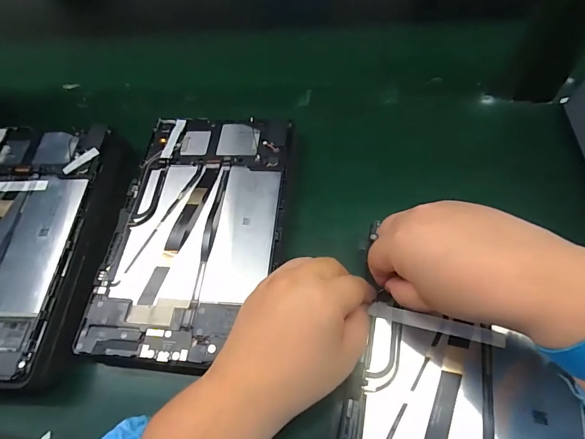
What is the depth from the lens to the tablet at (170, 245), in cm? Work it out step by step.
Edges: (237, 121), (155, 369)
Physical size across the view ≈ 22.9 cm
Size in pixels = sqrt((237 - 155)^2 + (369 - 121)^2) = 261 px
Focal length ≈ 370 px
Depth = focal length * physical size / size in pixels = 370 * 22.9 / 261 = 32.5 cm
